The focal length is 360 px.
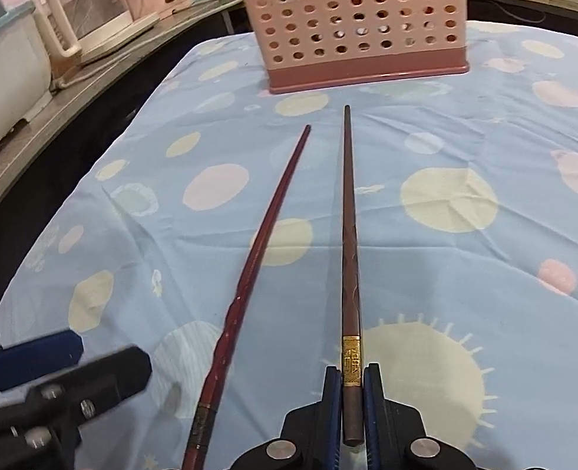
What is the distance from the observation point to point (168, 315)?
0.183 m

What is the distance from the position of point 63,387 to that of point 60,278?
182 millimetres

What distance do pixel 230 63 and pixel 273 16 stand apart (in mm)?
177

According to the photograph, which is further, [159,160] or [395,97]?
[159,160]

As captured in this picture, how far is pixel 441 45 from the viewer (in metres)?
0.264

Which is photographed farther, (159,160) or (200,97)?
(200,97)

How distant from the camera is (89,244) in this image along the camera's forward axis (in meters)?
0.255

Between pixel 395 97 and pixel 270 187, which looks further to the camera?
pixel 395 97

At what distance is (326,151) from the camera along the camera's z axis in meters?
0.235

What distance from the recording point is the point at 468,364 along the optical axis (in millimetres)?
121

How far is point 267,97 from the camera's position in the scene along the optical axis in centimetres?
32.2

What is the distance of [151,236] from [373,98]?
19.1 cm

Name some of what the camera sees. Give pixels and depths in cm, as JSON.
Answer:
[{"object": "dark brown chopstick", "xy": [349, 257], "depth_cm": 15.9}, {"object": "pink perforated utensil basket", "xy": [360, 4], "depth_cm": 24.8}, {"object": "reddish chopstick", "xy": [248, 269], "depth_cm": 18.5}]

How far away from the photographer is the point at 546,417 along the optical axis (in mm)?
96

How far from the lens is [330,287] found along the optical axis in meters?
0.164

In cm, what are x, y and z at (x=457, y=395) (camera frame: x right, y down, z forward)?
(6.1, 5.9, 11.4)

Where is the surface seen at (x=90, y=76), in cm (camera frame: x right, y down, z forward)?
(-30.5, -24.4, 45.3)

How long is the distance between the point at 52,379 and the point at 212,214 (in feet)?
0.486
